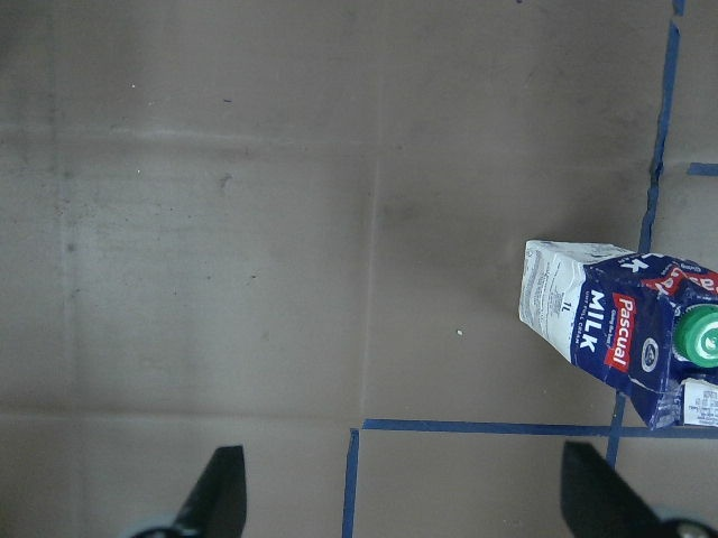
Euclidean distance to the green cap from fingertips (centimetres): 18.5
